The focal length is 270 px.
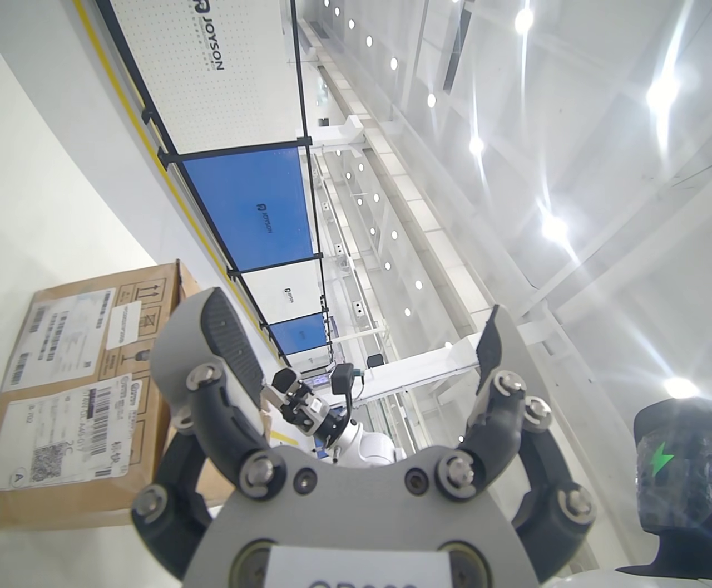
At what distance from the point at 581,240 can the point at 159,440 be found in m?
4.987

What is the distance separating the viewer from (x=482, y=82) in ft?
13.778

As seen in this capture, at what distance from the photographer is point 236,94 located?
1.813 metres

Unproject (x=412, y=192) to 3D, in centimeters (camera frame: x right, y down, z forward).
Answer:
(119.7, -250.7, 655.2)

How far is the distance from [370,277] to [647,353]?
19.505 feet

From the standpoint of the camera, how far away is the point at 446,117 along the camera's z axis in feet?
16.883

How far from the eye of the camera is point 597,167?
10.648ft

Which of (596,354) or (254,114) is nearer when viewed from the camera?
(254,114)

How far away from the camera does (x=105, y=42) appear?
1.391 m

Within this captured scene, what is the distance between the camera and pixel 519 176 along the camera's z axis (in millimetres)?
4253

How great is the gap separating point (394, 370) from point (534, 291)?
2955 millimetres

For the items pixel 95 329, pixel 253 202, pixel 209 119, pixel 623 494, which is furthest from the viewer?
pixel 623 494

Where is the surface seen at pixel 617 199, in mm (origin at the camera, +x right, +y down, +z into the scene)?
(3220, -1207, 3178)

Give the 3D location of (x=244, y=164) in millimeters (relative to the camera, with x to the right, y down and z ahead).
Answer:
(-1028, -1111, 2238)

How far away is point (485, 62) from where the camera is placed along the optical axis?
4016 millimetres

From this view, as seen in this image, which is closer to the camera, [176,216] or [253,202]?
[176,216]

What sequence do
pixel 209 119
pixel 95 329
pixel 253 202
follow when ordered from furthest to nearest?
pixel 253 202
pixel 209 119
pixel 95 329

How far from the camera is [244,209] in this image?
2575mm

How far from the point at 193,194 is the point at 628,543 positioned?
7654 mm

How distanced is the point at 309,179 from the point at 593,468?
6.105 metres

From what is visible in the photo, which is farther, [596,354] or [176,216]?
[596,354]

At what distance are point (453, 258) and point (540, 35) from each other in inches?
150.33

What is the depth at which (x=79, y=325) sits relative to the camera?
0.248 metres
